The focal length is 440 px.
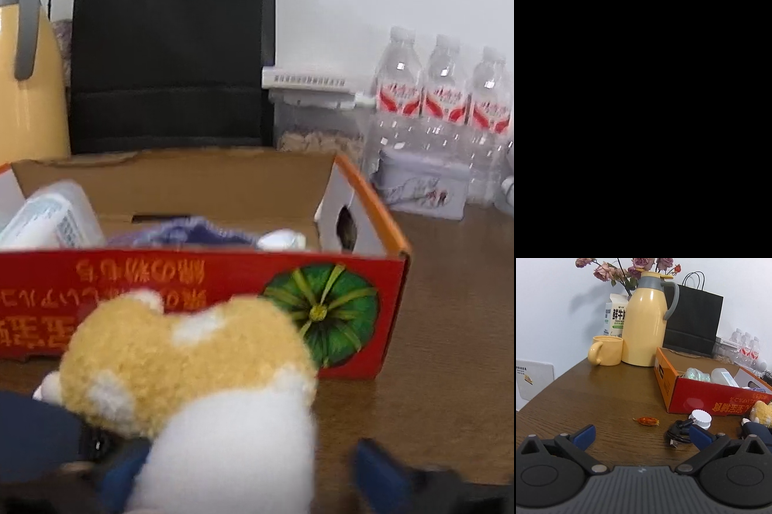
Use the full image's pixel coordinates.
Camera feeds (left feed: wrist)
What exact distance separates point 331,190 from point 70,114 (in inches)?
14.68

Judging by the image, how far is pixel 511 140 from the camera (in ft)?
1.68

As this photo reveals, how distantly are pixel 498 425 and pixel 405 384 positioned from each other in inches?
2.19

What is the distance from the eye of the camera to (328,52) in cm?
55.9

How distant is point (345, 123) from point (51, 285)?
38.2 centimetres

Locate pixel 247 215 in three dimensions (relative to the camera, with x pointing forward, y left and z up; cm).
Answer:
(41.6, 0.9, 4.1)

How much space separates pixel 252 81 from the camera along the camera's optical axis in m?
0.48

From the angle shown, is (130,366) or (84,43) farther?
(84,43)

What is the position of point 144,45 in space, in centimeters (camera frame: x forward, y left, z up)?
(48.6, 13.6, 27.0)

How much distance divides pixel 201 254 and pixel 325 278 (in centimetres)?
5.3

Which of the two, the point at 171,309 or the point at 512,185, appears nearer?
the point at 171,309

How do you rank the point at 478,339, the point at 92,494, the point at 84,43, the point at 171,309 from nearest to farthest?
the point at 92,494
the point at 171,309
the point at 478,339
the point at 84,43

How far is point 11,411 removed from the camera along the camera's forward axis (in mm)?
145

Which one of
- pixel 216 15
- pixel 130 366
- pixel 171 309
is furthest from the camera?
pixel 216 15

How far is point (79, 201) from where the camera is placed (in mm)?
250

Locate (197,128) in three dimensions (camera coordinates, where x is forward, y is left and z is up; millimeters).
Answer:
(514, 71, 159)

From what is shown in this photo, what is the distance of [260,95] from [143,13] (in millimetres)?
187

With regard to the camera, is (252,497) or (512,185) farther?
(512,185)

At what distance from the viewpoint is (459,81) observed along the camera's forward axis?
510 mm

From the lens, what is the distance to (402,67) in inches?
20.49

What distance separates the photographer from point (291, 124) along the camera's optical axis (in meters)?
0.49

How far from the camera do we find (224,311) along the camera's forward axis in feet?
0.52

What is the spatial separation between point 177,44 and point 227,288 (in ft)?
1.34
